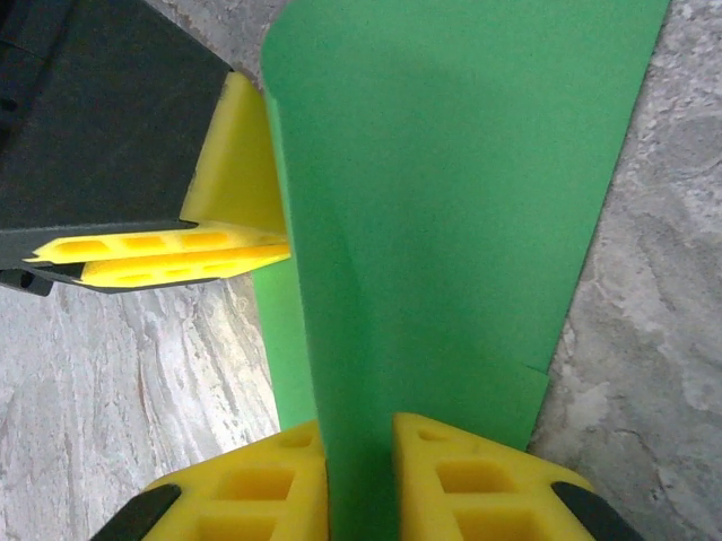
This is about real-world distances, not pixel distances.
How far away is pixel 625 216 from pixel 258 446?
0.08 meters

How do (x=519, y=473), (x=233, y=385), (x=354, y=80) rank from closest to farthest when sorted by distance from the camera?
(x=519, y=473) → (x=354, y=80) → (x=233, y=385)

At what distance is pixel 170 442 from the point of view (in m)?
0.15

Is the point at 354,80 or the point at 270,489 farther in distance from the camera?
the point at 354,80

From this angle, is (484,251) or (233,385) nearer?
(484,251)

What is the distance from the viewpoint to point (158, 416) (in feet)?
0.51

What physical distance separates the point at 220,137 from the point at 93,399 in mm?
149

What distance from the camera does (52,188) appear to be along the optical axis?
79 mm

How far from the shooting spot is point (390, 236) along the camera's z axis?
106 mm

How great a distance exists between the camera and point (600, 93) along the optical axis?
0.09m

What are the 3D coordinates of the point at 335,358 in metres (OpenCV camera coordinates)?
(-0.006, 0.019, 0.097)

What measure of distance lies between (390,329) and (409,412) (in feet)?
0.06

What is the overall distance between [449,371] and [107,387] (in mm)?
150

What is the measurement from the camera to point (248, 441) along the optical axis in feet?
0.42

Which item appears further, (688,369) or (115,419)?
(115,419)

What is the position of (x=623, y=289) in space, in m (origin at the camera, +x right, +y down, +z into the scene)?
(0.049, 0.004, 0.081)

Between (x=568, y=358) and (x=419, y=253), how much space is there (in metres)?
0.04

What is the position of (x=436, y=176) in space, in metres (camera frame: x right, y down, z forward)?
(0.018, -0.022, 0.103)

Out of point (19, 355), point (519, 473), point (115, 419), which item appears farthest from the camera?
point (19, 355)

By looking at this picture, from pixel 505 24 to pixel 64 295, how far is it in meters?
0.23

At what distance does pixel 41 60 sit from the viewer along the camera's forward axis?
86 mm

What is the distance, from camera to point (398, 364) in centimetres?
10.0

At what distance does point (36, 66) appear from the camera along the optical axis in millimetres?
85
